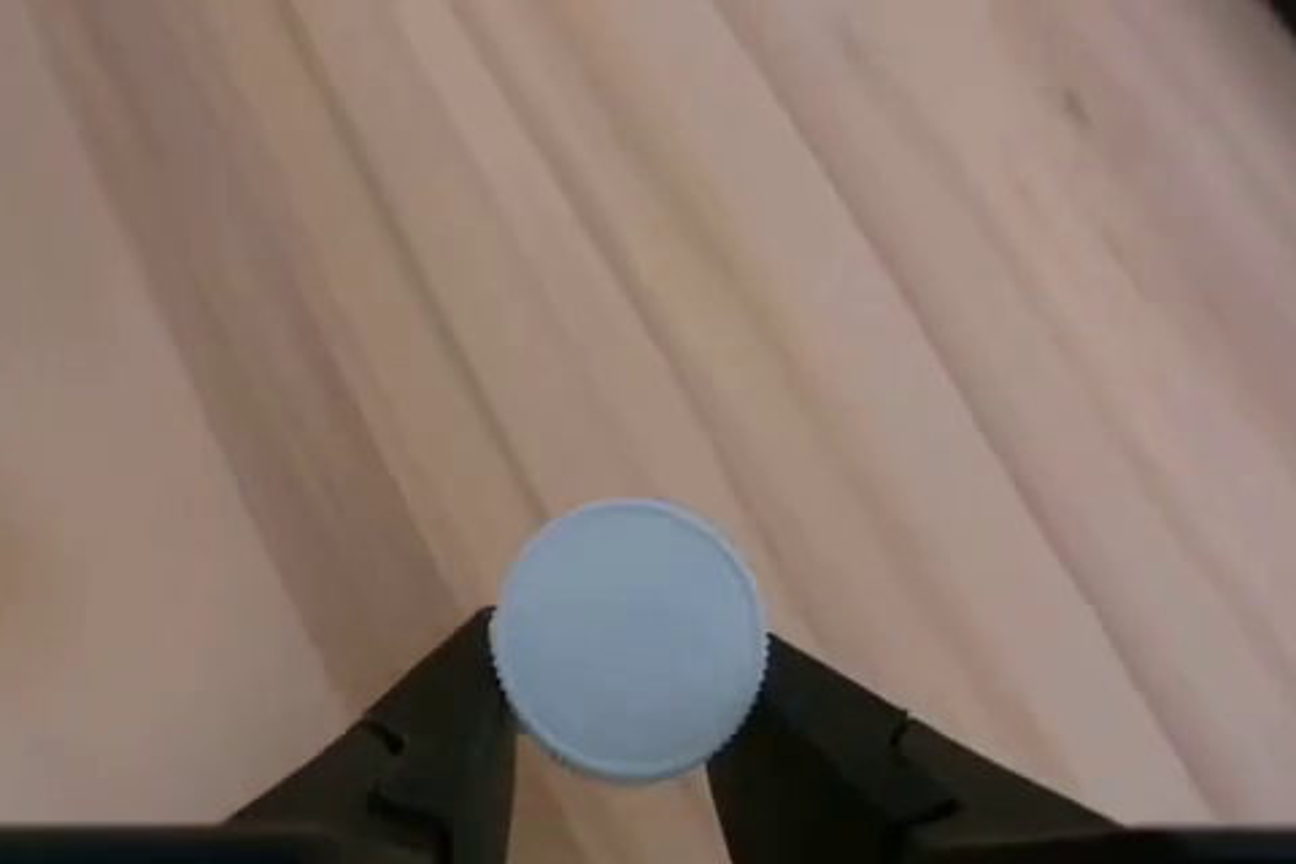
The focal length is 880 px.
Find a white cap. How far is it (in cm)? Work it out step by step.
Position in the image: (627, 619)
Edge pixels: (531, 540), (729, 739)
Size in the image = sqrt((729 - 531)^2 + (739 - 540)^2) = 281 px
Actual size ≈ 2.7 cm
Distance = focal length * actual size / size in the image = 880 * 2.7 / 281 = 8.5 cm
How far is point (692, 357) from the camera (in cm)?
18.6
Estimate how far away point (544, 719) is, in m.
0.084
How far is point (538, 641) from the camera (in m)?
0.085
